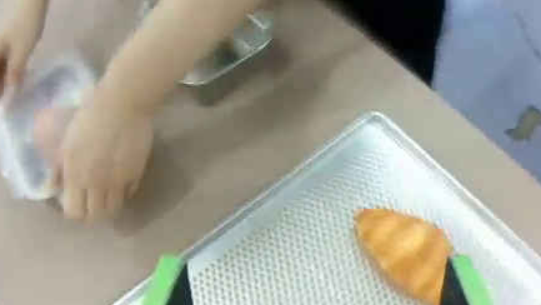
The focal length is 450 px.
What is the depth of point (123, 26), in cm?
63.3
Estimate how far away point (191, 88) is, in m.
0.518
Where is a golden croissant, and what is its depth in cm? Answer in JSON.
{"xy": [409, 248], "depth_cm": 40.9}
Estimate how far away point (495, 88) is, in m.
1.671
